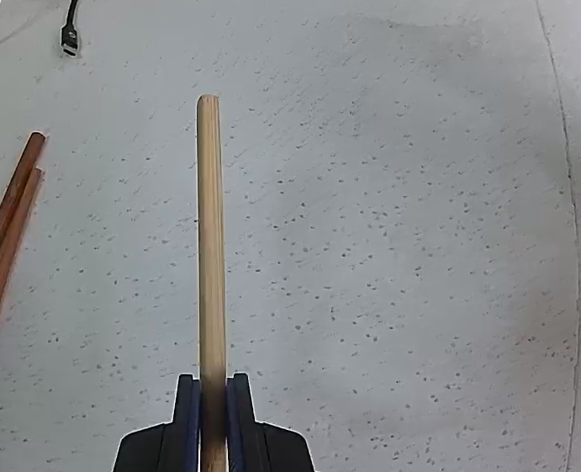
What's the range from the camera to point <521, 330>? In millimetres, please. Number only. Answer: 179
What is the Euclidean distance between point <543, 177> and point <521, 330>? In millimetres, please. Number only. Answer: 70
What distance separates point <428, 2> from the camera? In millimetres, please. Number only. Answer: 261
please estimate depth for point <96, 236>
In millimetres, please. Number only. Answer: 210
